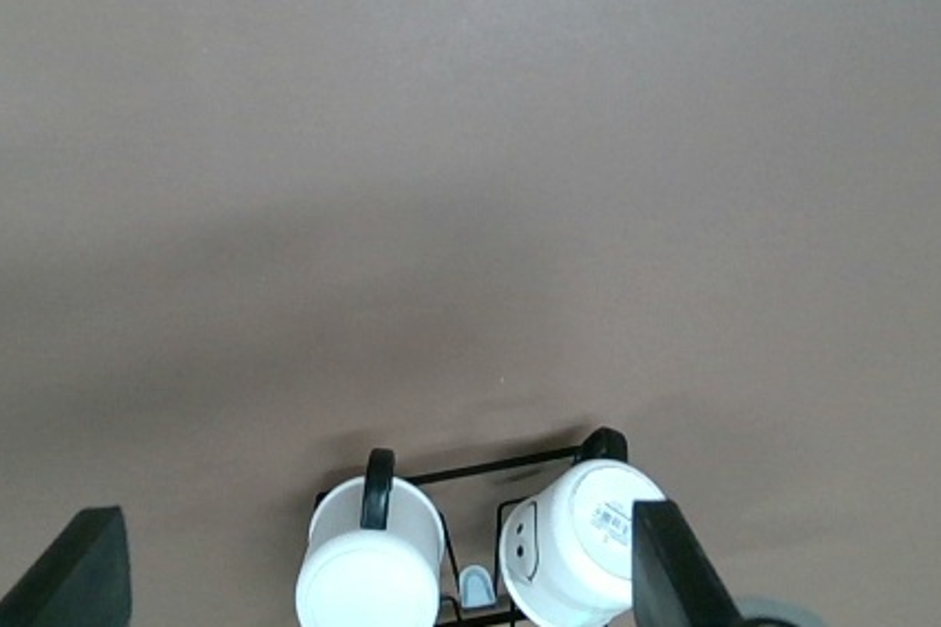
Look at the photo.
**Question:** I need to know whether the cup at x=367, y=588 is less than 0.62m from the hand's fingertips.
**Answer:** yep

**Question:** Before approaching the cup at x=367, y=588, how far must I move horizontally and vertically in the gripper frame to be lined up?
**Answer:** left: 0.029m and down: 0.209m

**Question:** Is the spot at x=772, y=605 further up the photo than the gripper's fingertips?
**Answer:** nope

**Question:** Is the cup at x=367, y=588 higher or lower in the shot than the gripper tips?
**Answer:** lower

